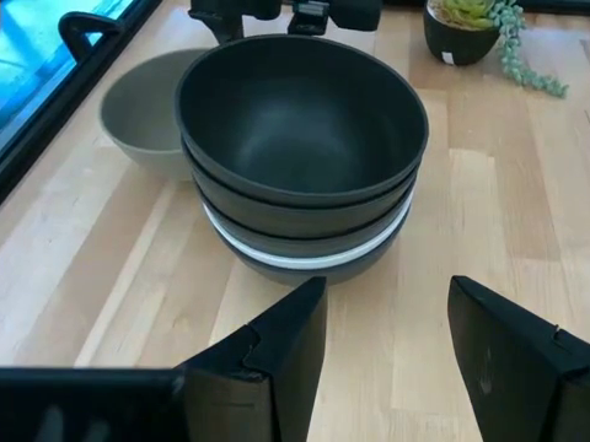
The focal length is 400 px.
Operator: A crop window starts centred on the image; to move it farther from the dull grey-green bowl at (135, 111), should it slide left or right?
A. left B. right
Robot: B
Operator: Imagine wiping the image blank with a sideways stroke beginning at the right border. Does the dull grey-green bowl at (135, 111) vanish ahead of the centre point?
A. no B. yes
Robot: A
